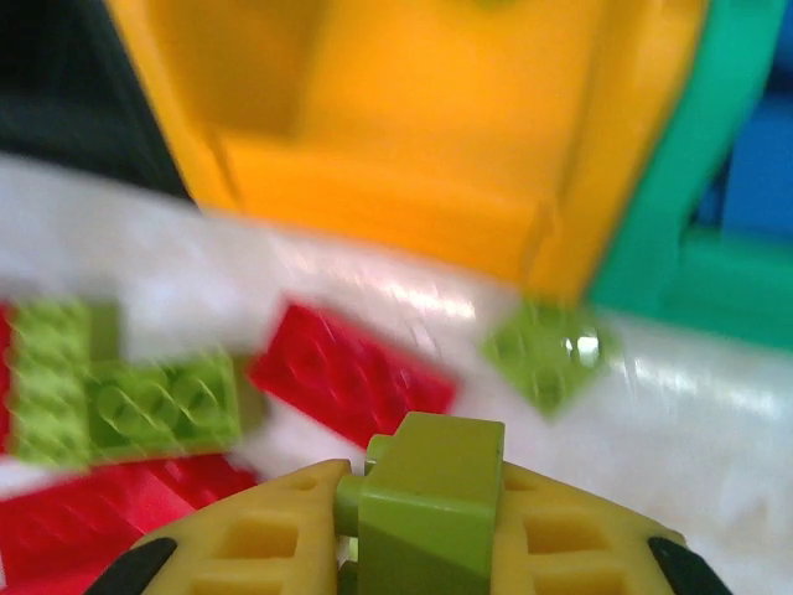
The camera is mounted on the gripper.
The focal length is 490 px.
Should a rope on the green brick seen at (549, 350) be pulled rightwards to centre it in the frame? No
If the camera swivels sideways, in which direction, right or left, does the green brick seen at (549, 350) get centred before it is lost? Right
